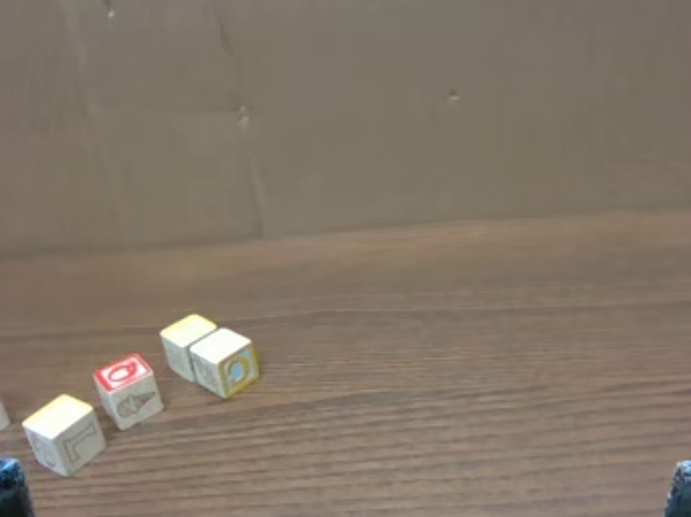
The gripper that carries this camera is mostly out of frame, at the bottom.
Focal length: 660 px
side-to-side offset of the block at (63, 433) from fingertips
Report lengths in mm. Leave out the unit. Use signs: + is right.
-160
Still short of the block at (63, 433) after the jaws advance 100 millimetres straight ahead?
yes
